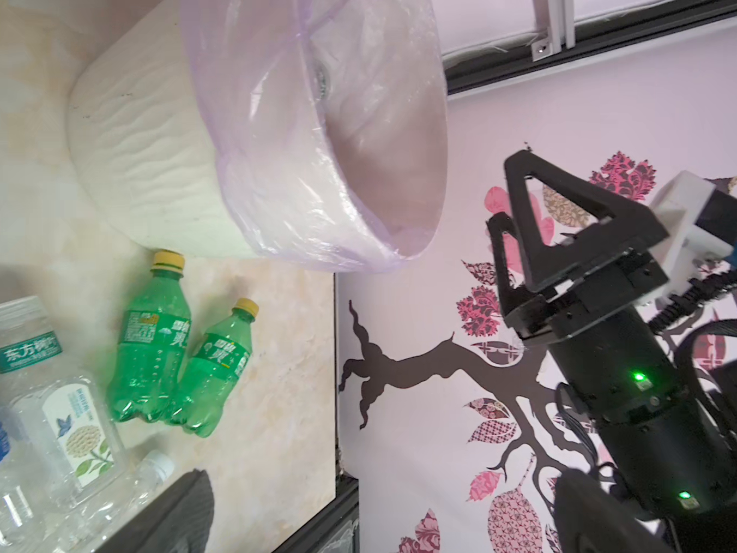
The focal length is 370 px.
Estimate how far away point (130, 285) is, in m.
0.393
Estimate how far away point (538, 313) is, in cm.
24.4
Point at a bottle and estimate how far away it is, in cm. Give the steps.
Pixel: (216, 365)
Edge pixels: (194, 354), (239, 376)
Apparent size = √((239 − 194)² + (376 − 354)²) = 50 px
Physical size ≈ 5.6 cm
Distance = focal length × physical size ÷ apparent size = 370 × 5.6 ÷ 50 = 41.4 cm
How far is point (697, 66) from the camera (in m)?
0.519
